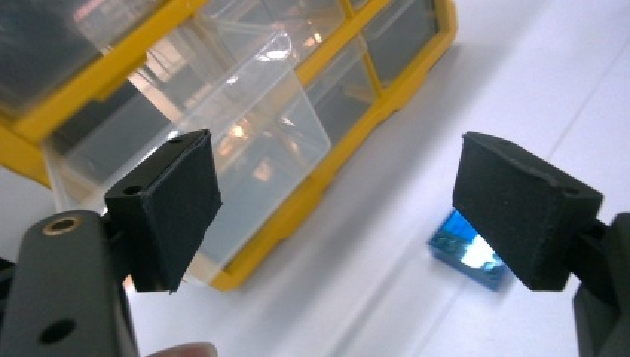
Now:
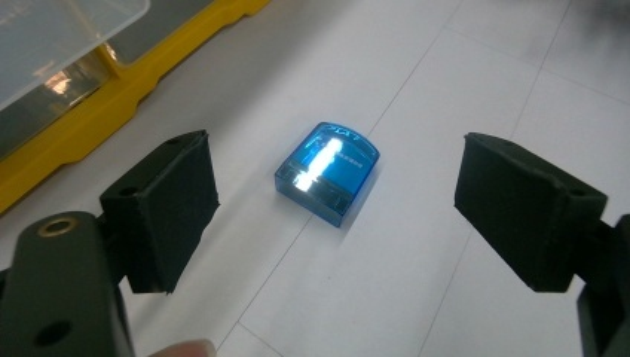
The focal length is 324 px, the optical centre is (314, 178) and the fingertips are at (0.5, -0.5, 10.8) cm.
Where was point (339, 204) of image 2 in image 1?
[493, 269]
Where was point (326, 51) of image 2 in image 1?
[468, 127]
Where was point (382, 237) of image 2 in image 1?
[547, 303]
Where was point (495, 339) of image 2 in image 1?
out of view
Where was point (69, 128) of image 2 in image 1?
[284, 215]
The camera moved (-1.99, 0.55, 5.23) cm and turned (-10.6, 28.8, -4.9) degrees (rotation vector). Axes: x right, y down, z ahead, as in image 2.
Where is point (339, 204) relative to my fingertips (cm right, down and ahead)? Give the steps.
In image 1: (493, 269)
Lens distortion: small
Corrected for the turn = (493, 269) rotated by (10.6, -28.8, 4.9) degrees = (307, 205)
Shift in x = 307 - 339 = -32 px
Pixels from centre = 307 - 314 = -7 px
Depth = (focal length × move right - pixels from centre × move ahead) / shift = (324 × (-1.99) - (-7) × 5.23) / (-32) = (-644.76 - (-36.61)) / (-32) = -608.15 / (-32) = 19.0 cm
Right of the camera = (x - centre x) × depth / focal length = (339 - 314) × 19.0 / 324 = 1.5 cm
Down from the camera = (y - centre y) × depth / focal length = (204 - 178) × 19.0 / 324 = 1.5 cm
Offset = (right, down, depth) - fingertips = (1.5, 1.5, 19.0) - (0.5, -0.5, 10.8) = (1.0, 2.0, 8.2) cm
Between the fingers? no
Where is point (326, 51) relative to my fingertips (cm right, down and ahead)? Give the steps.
In image 1: (468, 127)
Lens distortion: small
Corrected for the turn = (468, 127) rotated by (10.6, -28.8, 4.9) degrees = (303, 77)
Shift in y = 77 - 51 = 26 px
Pixels from centre = 77 - 178 = -101 px
Depth = (focal length × move down - pixels from centre × move ahead) / shift = (324 × 0.55 - (-101) × 5.23) / 26 = (178.2 - (-528.23)) / 26 = 706.43 / 26 = 27.2 cm
Right of the camera = (x - centre x) × depth / focal length = (326 - 314) × 27.2 / 324 = 1.0 cm
Down from the camera = (y - centre y) × depth / focal length = (51 - 178) × 27.2 / 324 = -10.7 cm
Offset = (right, down, depth) - fingertips = (1.0, -10.7, 27.2) - (0.5, -0.5, 10.8) = (0.5, -10.2, 16.4) cm
Between the fingers? no
